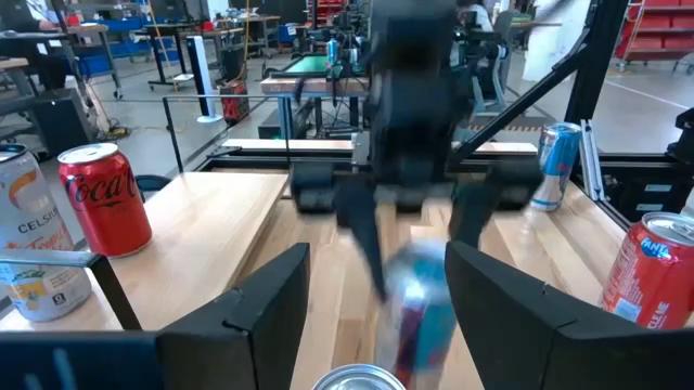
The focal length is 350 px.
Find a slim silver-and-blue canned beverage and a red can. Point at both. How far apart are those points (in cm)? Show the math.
Slim silver-and-blue canned beverage: pixel (560, 139), depth ≈ 51.0 cm
Red can: pixel (94, 172), depth ≈ 35.5 cm
Difference across the image ≈ 57.1 cm
Depth difference = 51.0 - 35.5 = 15.5 cm
Straight-line distance = √(difference across the image² + depth difference²) = √(57.1² + 15.5²) = 59.2 cm
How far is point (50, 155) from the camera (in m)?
3.176
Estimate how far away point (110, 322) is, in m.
0.324
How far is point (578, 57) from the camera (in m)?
0.594
